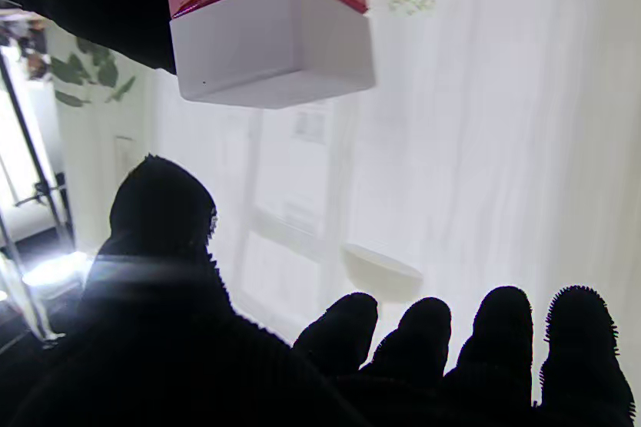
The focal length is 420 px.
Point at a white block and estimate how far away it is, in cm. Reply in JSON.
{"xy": [273, 46], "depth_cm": 13.4}
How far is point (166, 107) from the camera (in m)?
0.883
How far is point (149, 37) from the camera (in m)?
0.177
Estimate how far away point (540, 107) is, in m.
0.427
